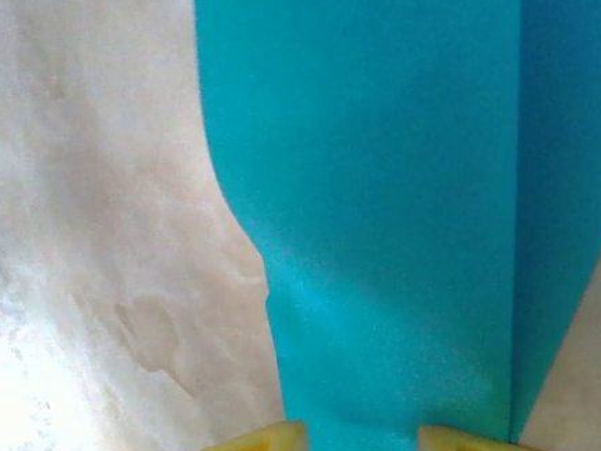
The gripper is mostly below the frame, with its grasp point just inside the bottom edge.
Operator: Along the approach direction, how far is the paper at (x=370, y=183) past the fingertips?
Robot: roughly 0.8 cm
